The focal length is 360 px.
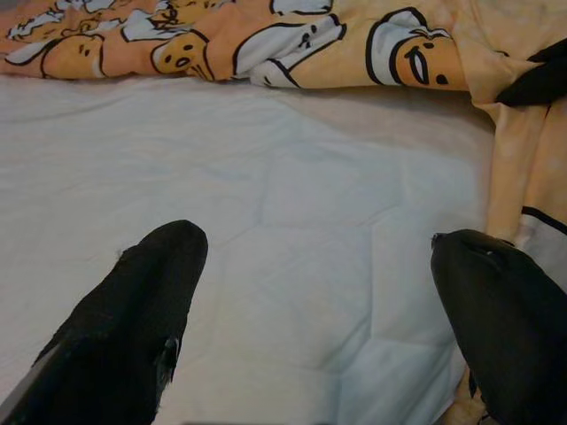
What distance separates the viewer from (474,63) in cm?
29.9

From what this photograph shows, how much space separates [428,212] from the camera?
300mm

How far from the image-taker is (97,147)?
18.10 inches

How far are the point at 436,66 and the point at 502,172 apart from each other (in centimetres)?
10.4

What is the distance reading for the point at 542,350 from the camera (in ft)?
0.197

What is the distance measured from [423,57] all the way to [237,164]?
20.1cm

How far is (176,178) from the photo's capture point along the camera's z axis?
0.386 m

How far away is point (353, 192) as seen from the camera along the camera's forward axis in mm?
323

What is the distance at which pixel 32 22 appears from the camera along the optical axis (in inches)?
32.58

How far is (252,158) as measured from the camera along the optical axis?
0.378m

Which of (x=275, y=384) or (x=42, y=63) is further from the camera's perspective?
(x=42, y=63)

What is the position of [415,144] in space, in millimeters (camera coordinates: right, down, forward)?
(119, -62, 334)

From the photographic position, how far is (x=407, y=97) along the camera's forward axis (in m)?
0.366

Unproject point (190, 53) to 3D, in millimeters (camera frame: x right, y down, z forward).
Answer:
(-129, -211, 483)

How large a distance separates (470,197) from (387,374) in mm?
155

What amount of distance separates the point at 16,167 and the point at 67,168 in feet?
0.294

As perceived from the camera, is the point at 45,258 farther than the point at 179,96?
No

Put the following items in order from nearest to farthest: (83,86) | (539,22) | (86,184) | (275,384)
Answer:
1. (275,384)
2. (539,22)
3. (86,184)
4. (83,86)

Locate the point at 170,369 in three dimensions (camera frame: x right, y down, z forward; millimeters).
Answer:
(-25, 35, 79)

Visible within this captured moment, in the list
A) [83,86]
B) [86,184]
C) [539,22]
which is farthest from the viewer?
[83,86]

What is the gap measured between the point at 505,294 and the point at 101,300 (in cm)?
7.5

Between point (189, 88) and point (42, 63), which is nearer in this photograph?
point (189, 88)

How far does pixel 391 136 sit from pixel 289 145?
0.102 meters
